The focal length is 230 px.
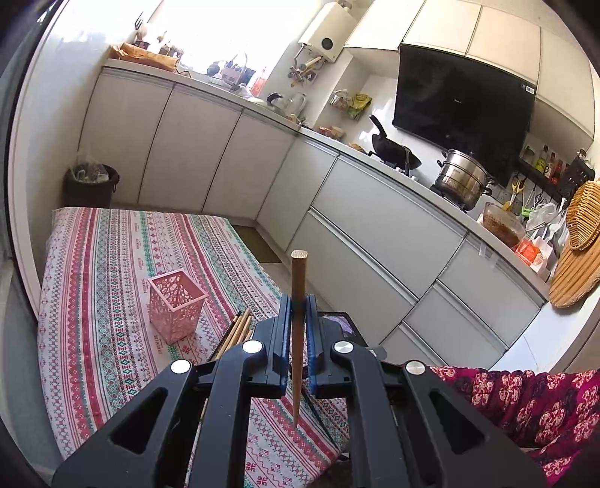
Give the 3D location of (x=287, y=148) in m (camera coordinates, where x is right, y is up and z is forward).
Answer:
(-0.078, 0.610, 1.368)

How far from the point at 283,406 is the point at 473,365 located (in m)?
0.768

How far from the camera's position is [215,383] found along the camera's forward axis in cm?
5.6

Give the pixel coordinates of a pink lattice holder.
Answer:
[175, 304]

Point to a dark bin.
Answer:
[90,186]

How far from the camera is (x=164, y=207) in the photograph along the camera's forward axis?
3.692ft

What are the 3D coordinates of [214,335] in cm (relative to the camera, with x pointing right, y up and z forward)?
(-16.6, -17.3, 40.6)

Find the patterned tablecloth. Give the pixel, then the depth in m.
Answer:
(113, 263), 0.387 m

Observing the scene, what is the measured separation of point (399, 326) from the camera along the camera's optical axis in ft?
2.831

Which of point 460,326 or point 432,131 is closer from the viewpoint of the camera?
point 460,326

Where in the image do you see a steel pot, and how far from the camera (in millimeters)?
[463, 176], 841 millimeters

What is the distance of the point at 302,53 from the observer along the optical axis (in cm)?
138.2

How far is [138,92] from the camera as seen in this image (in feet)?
2.209

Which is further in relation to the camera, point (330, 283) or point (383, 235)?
point (330, 283)

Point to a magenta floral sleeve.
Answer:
[533,405]

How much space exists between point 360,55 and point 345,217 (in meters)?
1.377

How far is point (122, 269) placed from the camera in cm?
39.4

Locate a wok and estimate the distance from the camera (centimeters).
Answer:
(394, 148), 107.0 centimeters

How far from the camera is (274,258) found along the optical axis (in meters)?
1.436

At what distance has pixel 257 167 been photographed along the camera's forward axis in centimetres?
133.5

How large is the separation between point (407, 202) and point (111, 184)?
1.227m

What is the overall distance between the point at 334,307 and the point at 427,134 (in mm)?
1211

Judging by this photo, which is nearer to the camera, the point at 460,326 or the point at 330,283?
the point at 460,326
